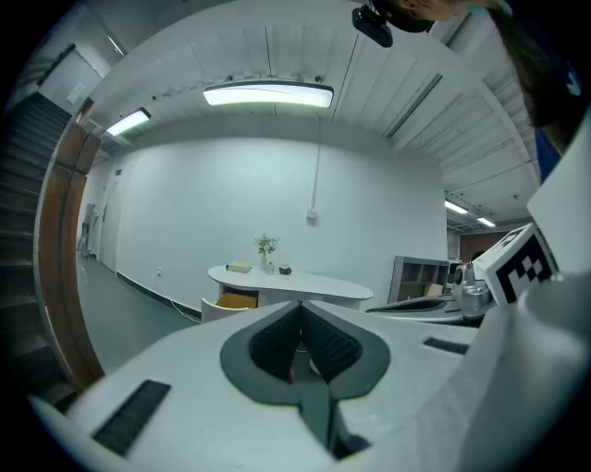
Quick one: depth of the point at (420, 294)?
4.4 feet
What distance is the point at (229, 116) from the camera at?
4.8 feet
Is it more than 3 feet from the camera to the point at (210, 313)? Return a boolean.
False
